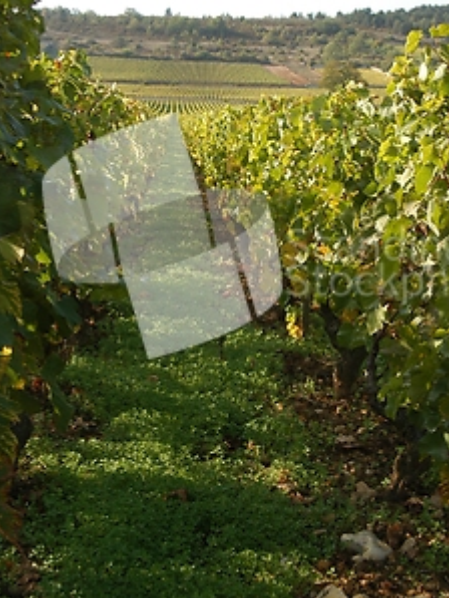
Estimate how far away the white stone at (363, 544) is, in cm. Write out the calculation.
Endpoints: (346, 533), (381, 562)
True size ≈ 22.9 cm
Size in the image = sqrt((381 - 346)^2 + (562 - 533)^2) = 45 px
Focal length ≈ 820 px
Distance = focal length * true size / size in the image = 820 * 22.9 / 45 = 417.3 cm
